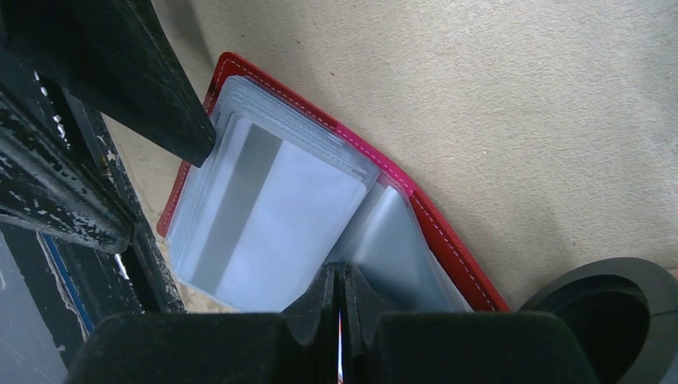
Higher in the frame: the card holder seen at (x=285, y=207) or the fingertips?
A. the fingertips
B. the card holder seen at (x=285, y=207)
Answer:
B.
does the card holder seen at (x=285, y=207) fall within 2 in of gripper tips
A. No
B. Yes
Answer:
B.
